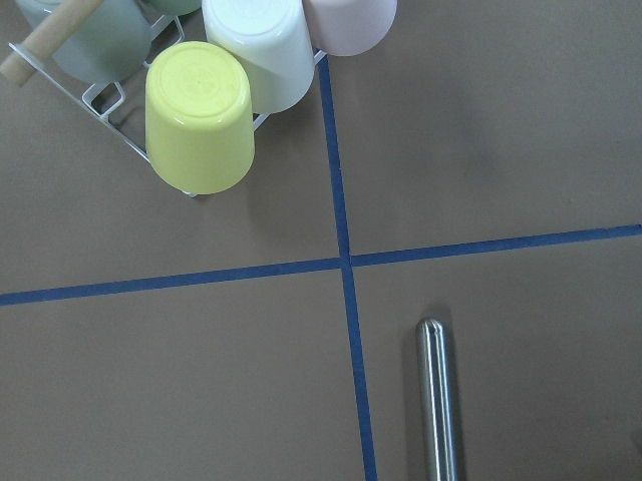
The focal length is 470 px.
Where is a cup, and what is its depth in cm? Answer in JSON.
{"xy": [199, 129], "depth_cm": 26.1}
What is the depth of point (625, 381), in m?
0.400
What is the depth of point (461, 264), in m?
0.409
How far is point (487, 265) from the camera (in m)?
0.409
